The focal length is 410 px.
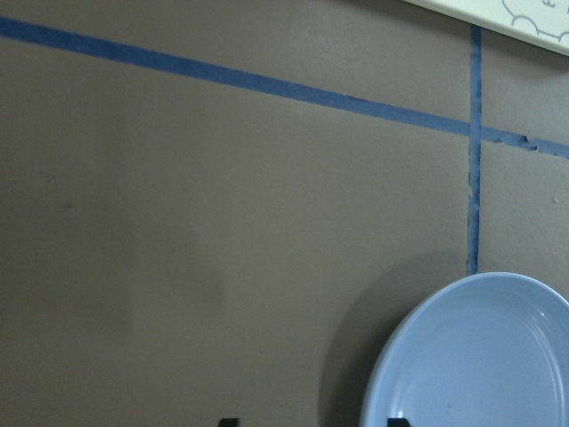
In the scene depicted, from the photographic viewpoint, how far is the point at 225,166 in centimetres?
23.4

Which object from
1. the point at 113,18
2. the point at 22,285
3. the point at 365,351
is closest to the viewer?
the point at 22,285

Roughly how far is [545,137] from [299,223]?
8.63 inches

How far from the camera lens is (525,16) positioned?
314mm

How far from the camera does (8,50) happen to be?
0.200 m

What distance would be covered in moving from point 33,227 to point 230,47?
142 mm

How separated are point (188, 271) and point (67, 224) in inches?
2.52

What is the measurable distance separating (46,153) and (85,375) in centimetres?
11.1

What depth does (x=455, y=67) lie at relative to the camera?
0.295 meters

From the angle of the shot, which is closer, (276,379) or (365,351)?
(276,379)

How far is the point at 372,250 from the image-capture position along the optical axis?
263 mm

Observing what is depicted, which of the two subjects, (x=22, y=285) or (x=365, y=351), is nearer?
(x=22, y=285)

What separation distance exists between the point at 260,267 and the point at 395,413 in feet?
0.404

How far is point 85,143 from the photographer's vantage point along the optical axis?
0.209 meters

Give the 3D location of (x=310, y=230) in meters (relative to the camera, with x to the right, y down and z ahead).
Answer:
(0.016, 0.009, 0.249)

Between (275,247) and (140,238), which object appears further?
(275,247)

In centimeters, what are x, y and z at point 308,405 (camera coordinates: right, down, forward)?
(1.3, 11.0, 24.0)

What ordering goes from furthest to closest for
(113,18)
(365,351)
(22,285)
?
(365,351) > (113,18) > (22,285)

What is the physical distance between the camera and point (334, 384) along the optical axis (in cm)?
24.6

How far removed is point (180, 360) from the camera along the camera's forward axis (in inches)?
8.60

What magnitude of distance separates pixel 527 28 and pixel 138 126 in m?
0.295

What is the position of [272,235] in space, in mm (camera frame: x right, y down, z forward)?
(-7, 11, 241)

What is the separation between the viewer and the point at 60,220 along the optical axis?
203 millimetres
